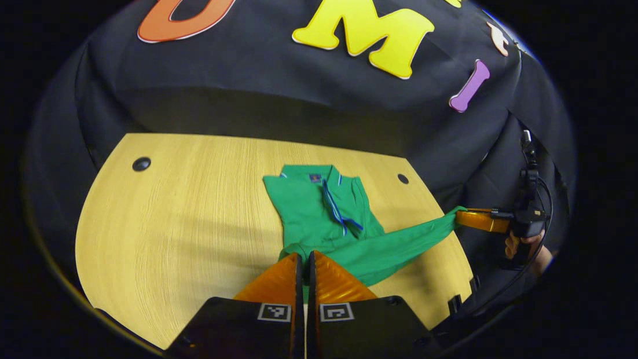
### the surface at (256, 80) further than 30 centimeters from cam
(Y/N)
Y

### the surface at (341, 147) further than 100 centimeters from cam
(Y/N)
N

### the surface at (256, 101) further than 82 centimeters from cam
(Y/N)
N

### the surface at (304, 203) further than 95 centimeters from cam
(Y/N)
N

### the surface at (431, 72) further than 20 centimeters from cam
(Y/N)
Y

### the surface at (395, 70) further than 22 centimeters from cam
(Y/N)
Y

